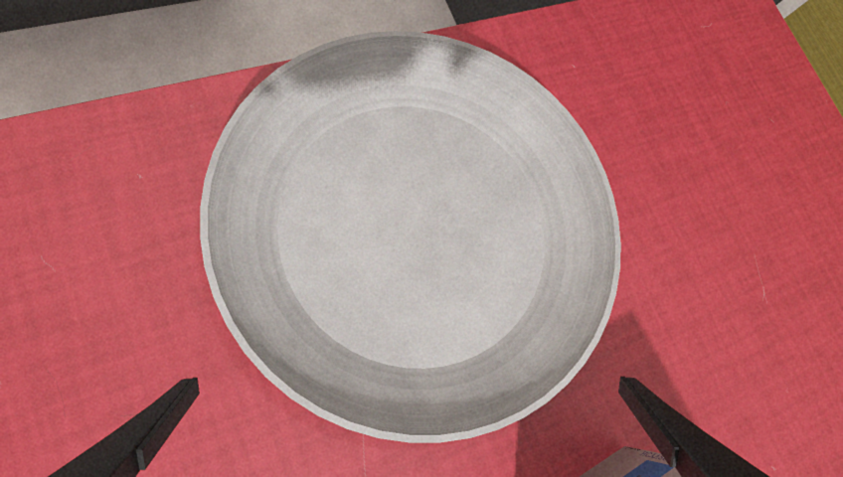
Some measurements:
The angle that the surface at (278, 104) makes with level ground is 42°.
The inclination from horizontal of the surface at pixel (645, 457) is 90°.
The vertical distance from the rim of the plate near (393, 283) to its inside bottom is 3 cm.
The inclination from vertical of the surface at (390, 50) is 43°.
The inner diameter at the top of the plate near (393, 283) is 26 cm.
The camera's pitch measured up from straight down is 20°.
